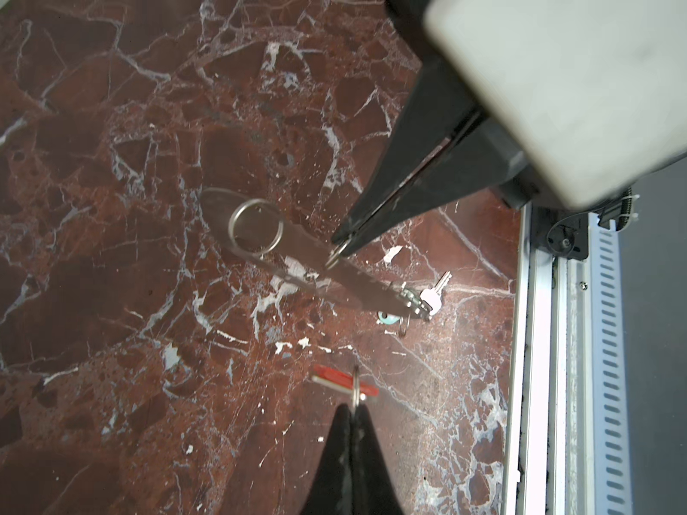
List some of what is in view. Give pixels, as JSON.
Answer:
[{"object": "keyring", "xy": [362, 283]}]

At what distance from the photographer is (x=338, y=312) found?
306 millimetres

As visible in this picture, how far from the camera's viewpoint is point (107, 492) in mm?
246

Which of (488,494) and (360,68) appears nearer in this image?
(488,494)

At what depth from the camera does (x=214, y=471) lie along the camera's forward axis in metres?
0.256

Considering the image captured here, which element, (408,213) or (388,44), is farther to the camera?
(388,44)

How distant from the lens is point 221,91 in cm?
37.6

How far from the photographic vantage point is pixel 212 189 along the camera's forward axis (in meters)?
0.334

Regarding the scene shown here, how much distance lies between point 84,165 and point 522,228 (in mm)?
516

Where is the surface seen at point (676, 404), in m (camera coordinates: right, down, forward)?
(0.370, 0.152, 0.307)

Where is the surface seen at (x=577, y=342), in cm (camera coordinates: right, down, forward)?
(26.6, 9.0, 31.9)

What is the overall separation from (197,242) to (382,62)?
1.134 ft

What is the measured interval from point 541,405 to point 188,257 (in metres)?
0.398

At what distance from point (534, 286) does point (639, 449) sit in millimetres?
180

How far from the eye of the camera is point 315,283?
312 mm

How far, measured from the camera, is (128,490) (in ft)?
0.812

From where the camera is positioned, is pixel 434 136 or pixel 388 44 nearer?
pixel 434 136

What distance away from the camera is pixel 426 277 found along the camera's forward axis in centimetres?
32.7
